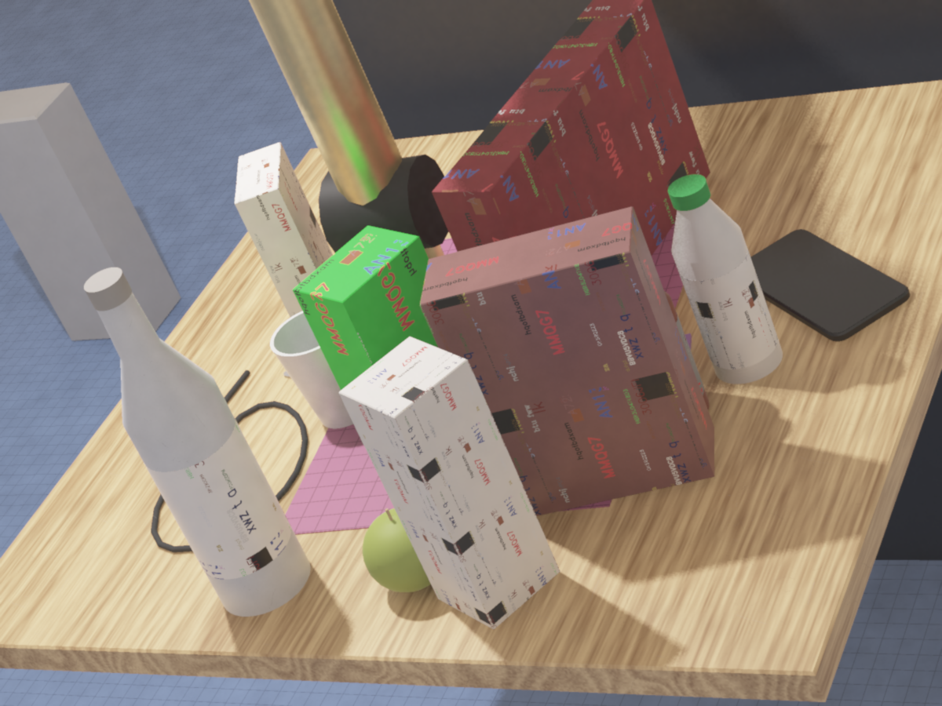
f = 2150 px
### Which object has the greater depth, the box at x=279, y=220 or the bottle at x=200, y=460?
That's the box.

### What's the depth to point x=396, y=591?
Around 1.62 m.

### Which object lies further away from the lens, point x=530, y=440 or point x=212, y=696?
Point x=212, y=696 sits farther back.

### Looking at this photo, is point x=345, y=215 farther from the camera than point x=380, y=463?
Yes.

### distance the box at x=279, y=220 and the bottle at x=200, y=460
0.34 m

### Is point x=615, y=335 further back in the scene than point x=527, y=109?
No.

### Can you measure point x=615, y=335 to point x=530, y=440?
~0.12 m

